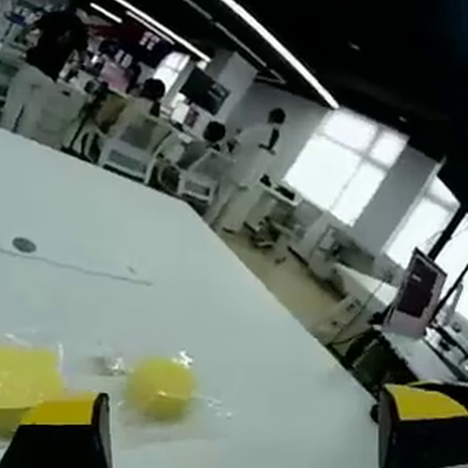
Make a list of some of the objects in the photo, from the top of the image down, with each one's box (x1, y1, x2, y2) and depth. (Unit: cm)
- computer monitor: [180, 68, 230, 115]; 367.7 cm
- white office chair: [97, 107, 175, 183]; 270.5 cm
- white office chair: [175, 150, 233, 207]; 344.3 cm
- computer monitor: [383, 250, 446, 338]; 96.5 cm
- yellow round block: [127, 358, 197, 420]; 36.4 cm

